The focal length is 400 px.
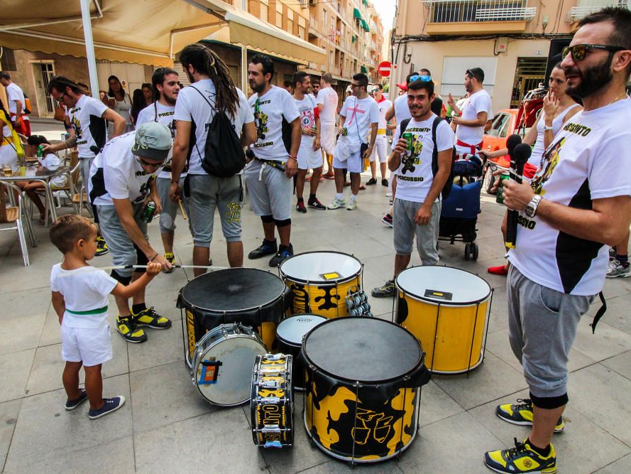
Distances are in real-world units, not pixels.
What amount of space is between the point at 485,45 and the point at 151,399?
19588 millimetres

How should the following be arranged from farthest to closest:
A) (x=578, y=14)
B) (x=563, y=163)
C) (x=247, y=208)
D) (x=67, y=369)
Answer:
(x=578, y=14) → (x=247, y=208) → (x=67, y=369) → (x=563, y=163)

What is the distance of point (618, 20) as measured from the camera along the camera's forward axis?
1482 mm

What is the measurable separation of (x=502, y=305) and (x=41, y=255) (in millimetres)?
5032

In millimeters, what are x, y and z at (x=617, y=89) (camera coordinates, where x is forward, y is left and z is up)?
(1541, -1155, 562)

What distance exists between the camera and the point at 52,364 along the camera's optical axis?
285cm

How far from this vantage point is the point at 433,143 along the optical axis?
3167mm

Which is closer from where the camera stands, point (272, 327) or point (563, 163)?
point (563, 163)

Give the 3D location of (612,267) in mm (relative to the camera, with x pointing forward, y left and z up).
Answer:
(4334, -3194, -329)

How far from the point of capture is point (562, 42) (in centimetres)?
1636

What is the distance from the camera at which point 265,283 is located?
2.75m

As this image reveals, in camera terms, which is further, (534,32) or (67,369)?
(534,32)

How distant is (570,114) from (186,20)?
7.42m

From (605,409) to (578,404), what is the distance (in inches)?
5.9

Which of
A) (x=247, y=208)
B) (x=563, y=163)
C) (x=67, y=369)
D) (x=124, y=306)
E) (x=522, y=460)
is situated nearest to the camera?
(x=563, y=163)

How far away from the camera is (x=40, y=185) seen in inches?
226

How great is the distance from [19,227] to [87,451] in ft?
10.9

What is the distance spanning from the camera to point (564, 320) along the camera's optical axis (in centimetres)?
174

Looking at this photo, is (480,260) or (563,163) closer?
(563,163)

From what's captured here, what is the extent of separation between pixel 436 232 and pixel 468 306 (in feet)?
3.25

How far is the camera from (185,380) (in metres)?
2.70

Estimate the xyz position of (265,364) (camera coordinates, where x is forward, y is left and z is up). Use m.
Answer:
(2.13, 0.26, -0.67)

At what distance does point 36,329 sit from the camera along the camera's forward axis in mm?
3258
